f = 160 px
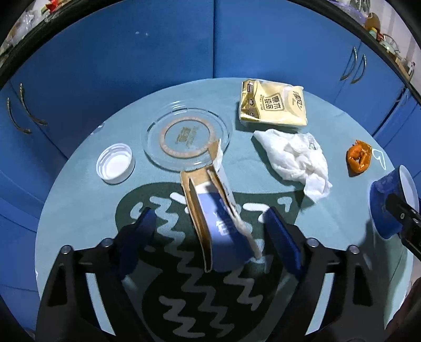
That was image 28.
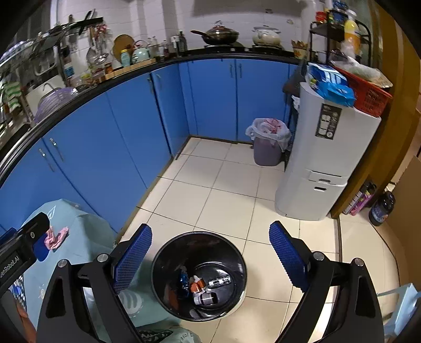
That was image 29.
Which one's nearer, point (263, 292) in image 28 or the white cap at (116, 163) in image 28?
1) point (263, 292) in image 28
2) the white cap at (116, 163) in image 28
1)
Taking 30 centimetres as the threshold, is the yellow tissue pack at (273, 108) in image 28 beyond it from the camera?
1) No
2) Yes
1)
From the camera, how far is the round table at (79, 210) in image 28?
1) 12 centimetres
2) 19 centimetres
1)
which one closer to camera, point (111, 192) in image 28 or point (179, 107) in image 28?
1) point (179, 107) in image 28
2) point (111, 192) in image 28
2)
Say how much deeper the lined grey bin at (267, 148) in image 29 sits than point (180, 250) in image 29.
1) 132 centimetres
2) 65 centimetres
2)
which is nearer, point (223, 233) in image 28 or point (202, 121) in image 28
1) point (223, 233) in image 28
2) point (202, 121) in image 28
1)
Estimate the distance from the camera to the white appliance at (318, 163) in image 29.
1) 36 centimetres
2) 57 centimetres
2)
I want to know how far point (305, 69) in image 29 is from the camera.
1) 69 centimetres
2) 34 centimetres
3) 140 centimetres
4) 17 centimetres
1)
